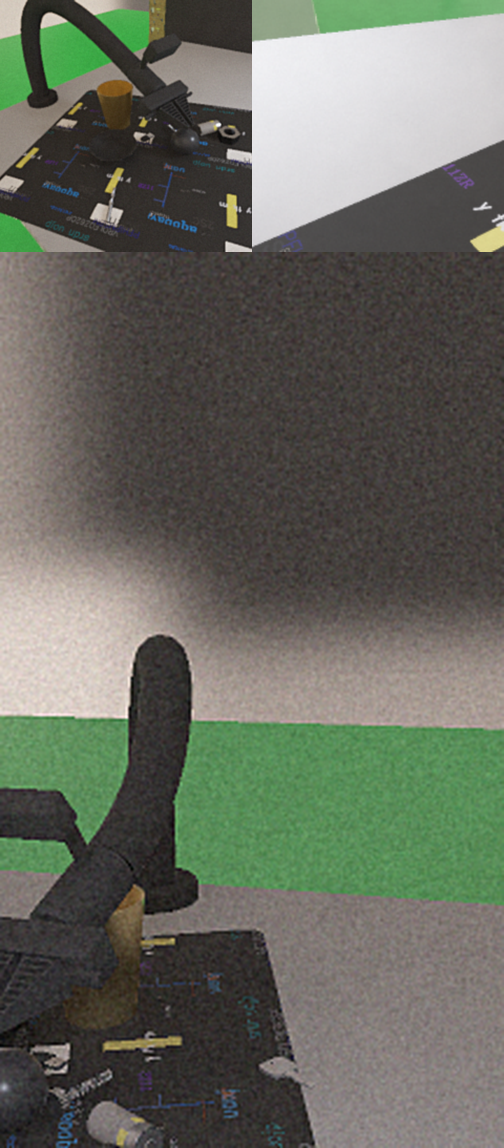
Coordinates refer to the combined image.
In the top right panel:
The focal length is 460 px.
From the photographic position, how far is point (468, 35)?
51.0 centimetres

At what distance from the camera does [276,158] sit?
1.168 feet

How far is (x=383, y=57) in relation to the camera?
0.487 meters

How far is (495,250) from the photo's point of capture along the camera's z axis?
248mm

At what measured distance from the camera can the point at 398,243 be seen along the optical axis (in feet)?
0.866

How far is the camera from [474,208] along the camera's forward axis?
27.9 cm
